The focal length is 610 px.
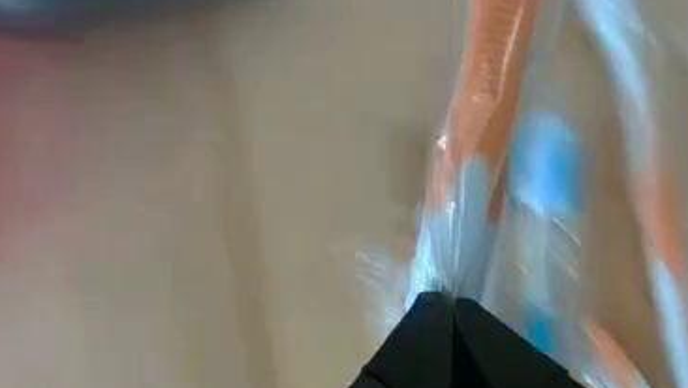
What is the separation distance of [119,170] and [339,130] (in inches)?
3.18

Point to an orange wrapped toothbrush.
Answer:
[489, 80]

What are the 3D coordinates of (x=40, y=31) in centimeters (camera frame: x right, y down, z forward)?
(-10.6, -5.7, 22.4)

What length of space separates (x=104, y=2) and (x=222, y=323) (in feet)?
0.39

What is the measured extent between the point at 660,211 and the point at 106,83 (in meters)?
0.20

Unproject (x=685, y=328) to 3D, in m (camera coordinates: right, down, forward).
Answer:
(0.113, 0.044, 0.191)

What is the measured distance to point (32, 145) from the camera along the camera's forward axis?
0.751 feet

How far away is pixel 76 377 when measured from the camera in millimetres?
233

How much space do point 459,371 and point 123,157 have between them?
172 mm

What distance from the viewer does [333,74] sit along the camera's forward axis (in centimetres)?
20.9

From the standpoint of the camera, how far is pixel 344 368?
21.6 centimetres

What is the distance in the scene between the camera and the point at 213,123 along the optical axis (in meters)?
0.22

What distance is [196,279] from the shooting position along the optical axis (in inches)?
8.76

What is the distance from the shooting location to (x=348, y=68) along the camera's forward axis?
20.8cm

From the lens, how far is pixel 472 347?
82 millimetres

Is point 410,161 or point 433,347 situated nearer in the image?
point 433,347

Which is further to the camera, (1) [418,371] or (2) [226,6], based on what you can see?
(2) [226,6]

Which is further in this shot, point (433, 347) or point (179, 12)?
point (179, 12)
